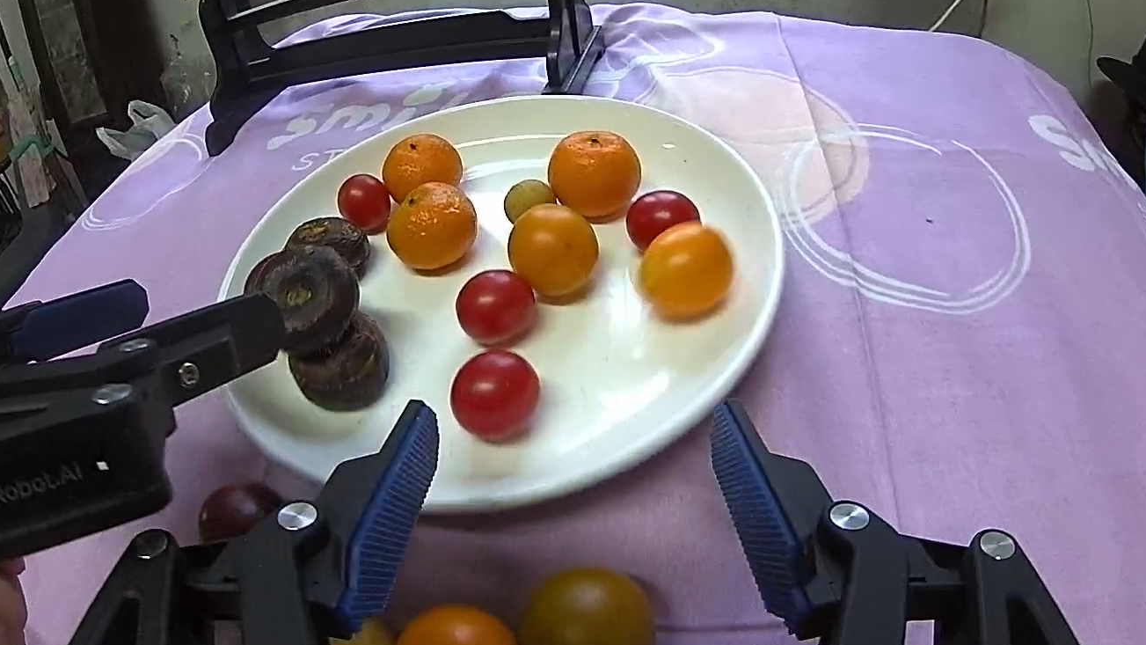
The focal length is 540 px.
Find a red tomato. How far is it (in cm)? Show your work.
Position in the image: (497, 385)
Edge pixels: (474, 434), (514, 353)
Size in the image = √((514 - 474)² + (434 - 353)²) = 90 px
Real size ≈ 3.0 cm
Distance from the camera = focal length × real size / size in the image = 540 × 3.0 / 90 = 18.0 cm
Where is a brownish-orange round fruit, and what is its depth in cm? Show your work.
Position in the image: (434, 223)
Edge pixels: (401, 259), (465, 195)
Size in the image = √((465 - 401)² + (259 - 195)²) = 91 px
Real size ≈ 4.2 cm
Distance from the camera = focal length × real size / size in the image = 540 × 4.2 / 91 = 24.9 cm
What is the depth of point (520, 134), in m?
0.314
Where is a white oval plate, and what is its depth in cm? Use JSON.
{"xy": [629, 381], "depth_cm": 19.6}
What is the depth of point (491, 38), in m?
0.387
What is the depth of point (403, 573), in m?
0.155
